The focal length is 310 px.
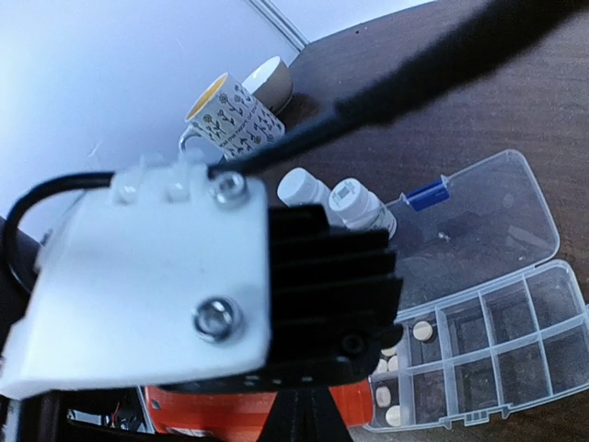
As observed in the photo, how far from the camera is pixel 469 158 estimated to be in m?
0.206

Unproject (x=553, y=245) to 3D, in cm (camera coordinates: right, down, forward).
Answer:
(14.2, 1.5, 13.4)

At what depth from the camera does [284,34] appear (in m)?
0.663

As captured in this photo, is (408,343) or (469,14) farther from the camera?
(469,14)

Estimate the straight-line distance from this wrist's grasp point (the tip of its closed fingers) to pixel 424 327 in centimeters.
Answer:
10.2

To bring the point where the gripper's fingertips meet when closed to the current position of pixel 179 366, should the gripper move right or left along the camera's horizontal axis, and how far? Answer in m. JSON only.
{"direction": "left", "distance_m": 0.018}

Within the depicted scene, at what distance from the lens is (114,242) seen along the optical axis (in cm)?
5.3

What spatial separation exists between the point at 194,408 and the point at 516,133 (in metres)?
0.261

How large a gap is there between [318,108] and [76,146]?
442 mm

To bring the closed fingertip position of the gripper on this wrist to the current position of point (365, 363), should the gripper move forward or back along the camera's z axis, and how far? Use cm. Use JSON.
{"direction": "back", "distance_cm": 3.9}

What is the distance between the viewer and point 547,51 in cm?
19.1

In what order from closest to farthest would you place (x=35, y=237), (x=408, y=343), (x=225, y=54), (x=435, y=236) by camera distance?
(x=408, y=343) → (x=435, y=236) → (x=35, y=237) → (x=225, y=54)

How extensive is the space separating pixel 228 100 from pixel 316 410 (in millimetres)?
364

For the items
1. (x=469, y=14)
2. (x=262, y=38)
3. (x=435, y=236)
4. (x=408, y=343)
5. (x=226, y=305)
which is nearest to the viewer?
(x=226, y=305)

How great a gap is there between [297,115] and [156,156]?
0.298 metres

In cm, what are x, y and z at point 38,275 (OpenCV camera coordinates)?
(-7.1, 1.6, 6.3)

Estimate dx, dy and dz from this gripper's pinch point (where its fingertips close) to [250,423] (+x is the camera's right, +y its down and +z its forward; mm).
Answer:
(-22, 30, 17)

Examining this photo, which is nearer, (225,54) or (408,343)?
(408,343)

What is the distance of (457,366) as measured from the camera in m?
0.141

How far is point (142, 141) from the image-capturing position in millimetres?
536

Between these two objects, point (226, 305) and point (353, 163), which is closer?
point (226, 305)

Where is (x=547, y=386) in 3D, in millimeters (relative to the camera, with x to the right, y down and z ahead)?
(120, 81, 103)

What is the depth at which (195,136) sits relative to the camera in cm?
40.3

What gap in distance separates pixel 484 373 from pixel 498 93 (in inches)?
8.54

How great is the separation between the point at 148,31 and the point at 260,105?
0.345 m

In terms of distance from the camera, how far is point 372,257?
54mm

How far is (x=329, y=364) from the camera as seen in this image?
0.048m
